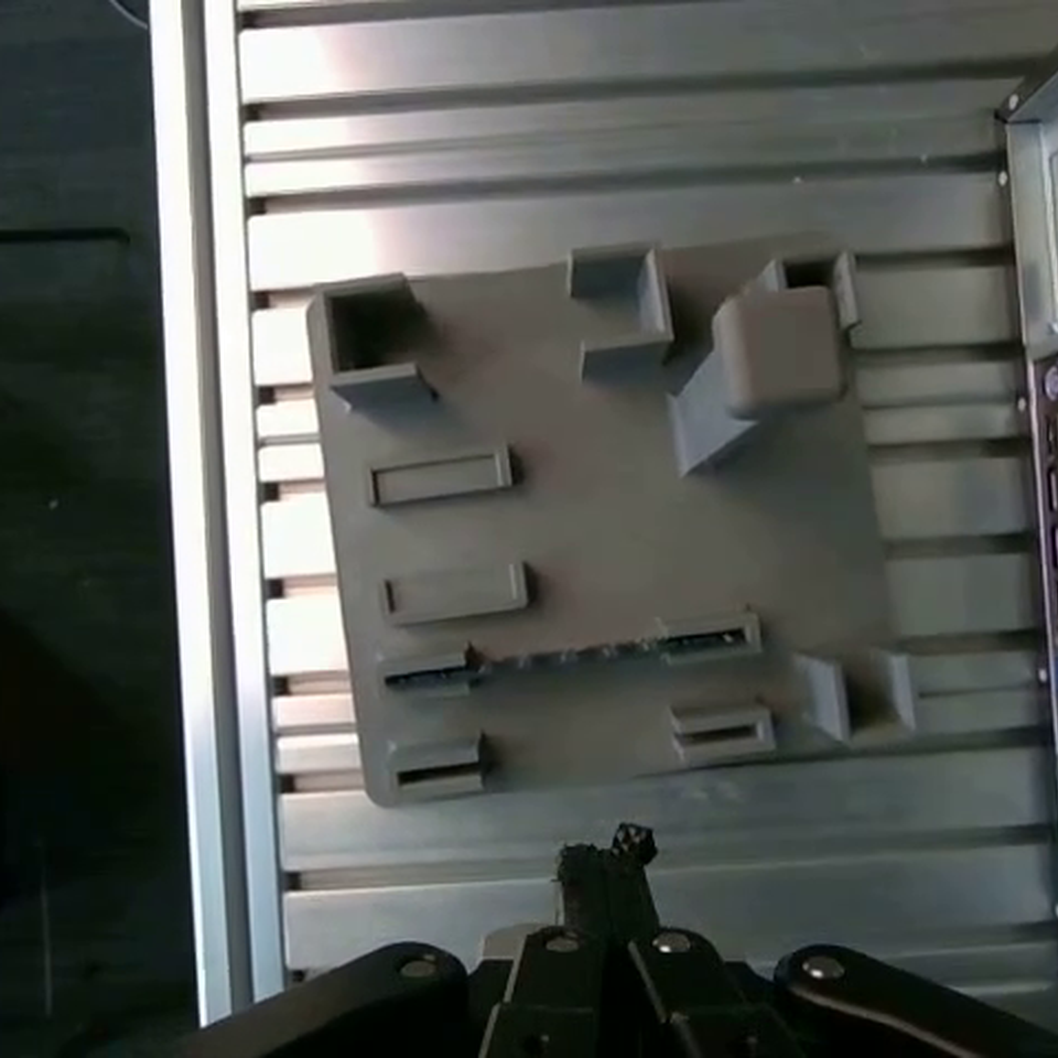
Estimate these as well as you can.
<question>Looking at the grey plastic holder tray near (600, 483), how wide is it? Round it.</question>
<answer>21 centimeters.</answer>
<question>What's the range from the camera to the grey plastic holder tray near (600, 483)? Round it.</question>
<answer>35 centimeters.</answer>
